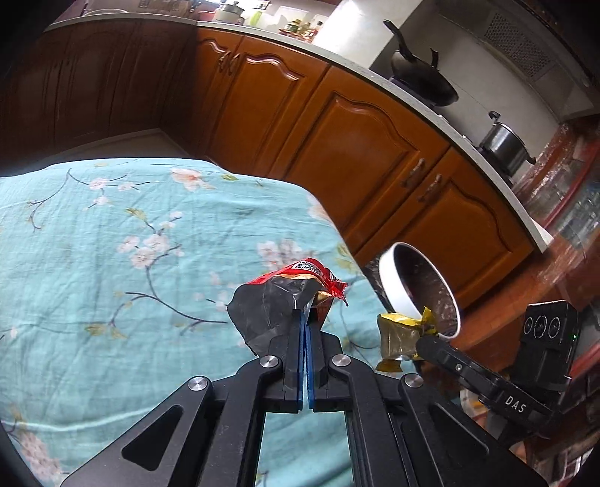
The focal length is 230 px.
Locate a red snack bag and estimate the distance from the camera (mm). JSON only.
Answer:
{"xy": [296, 285], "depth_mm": 128}

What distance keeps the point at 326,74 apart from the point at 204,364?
2.567ft

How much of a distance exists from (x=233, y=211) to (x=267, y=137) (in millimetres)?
632

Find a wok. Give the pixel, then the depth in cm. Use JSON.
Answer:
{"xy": [420, 79], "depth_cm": 58.8}

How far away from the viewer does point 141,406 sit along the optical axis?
3.97 inches

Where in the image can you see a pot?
(503, 142)

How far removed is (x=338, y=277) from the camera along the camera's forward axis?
0.282 m

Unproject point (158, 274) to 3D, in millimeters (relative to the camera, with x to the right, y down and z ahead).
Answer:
(-124, 19, 172)

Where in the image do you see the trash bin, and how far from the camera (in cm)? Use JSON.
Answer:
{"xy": [394, 285], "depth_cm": 30.3}

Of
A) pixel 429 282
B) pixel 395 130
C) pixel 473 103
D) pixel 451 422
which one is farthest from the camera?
pixel 473 103

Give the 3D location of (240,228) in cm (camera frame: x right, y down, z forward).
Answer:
(-7.2, -2.6, 25.6)

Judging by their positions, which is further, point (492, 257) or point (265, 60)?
point (265, 60)

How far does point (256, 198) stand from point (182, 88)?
3.694 ft

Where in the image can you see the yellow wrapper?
[401,333]

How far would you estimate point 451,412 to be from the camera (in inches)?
1.88

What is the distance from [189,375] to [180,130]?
51.82 inches

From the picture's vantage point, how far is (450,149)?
487mm

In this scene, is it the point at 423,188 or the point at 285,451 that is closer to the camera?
the point at 285,451

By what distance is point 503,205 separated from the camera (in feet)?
1.474

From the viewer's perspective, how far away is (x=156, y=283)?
0.544 feet

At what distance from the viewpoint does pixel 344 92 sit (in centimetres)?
58.1

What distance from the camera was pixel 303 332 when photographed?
0.102 m

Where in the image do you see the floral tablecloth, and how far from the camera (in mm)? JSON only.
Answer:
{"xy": [113, 270], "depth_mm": 148}
